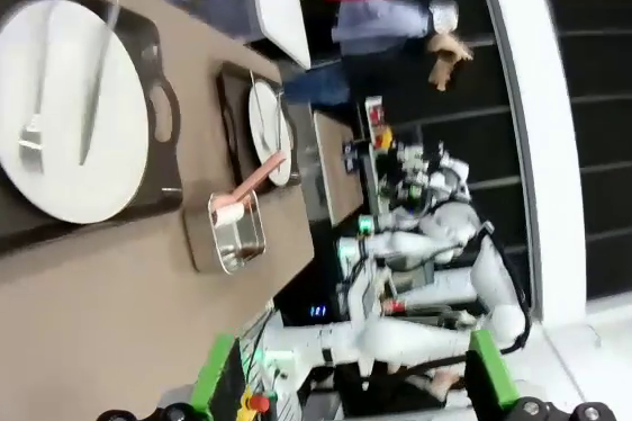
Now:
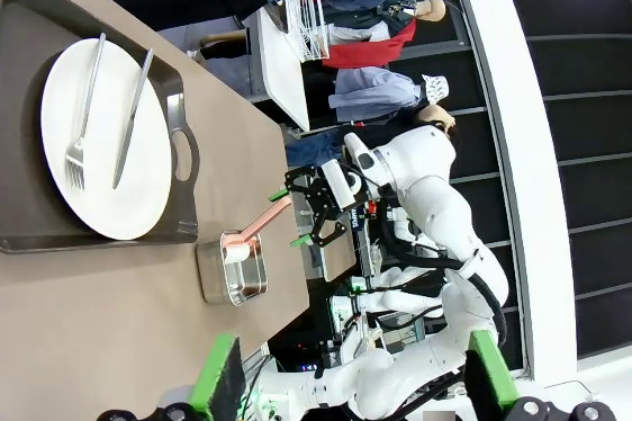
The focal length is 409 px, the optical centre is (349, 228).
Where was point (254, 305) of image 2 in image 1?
[252, 268]
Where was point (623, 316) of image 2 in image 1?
out of view
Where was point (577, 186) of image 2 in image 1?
[590, 124]
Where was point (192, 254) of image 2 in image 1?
[179, 221]
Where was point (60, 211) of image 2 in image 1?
[18, 204]
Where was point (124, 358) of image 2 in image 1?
[106, 351]
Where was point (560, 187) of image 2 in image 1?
[572, 124]
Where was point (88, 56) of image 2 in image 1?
[38, 21]
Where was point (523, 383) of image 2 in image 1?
[532, 324]
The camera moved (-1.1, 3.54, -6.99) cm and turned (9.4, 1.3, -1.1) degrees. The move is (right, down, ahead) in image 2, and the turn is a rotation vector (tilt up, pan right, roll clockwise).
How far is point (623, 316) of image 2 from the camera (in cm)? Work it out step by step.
Same point in image 1: out of view, so can't triangulate
Depth by eye ≈ 421.8 cm
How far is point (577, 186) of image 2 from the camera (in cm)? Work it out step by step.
Same point in image 1: (590, 124)
Lens distortion: too large to triangulate
Depth by eye ≈ 436.8 cm
